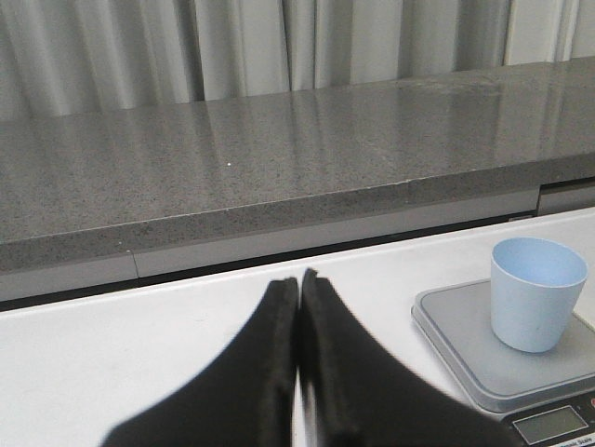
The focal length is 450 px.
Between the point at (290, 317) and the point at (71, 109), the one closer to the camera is the point at (290, 317).
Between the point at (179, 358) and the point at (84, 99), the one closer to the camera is the point at (179, 358).
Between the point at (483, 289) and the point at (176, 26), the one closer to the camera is the point at (483, 289).
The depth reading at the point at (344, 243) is 65.2 centimeters.
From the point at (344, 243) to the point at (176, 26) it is 68.5 centimeters.
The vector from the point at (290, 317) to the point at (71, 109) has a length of 112.2 centimeters.
